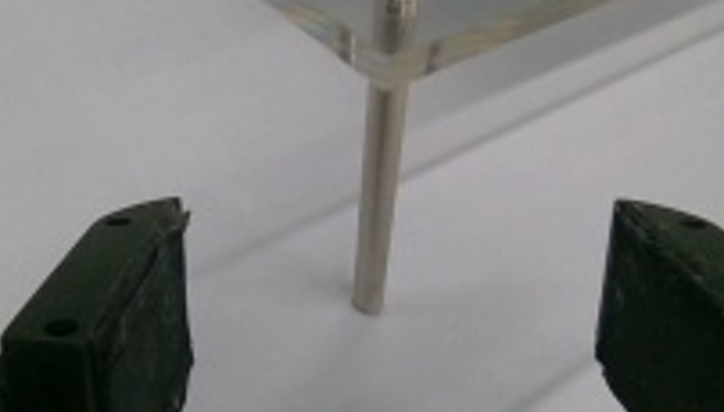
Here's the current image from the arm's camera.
Roughly how far is the spot at pixel (220, 327) from the spot at pixel (202, 317) in the actual scene in cm? Tell me briefly. Answer: Around 0.4 cm.
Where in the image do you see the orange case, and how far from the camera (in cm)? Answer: This image doesn't seem to have an orange case in it.
What distance is the spot at pixel (571, 403) from the camera at in cm? Tell me briefly. Answer: Maybe 14.6 cm.
Find the thin metal leg and give the pixel. Answer: (378, 180)
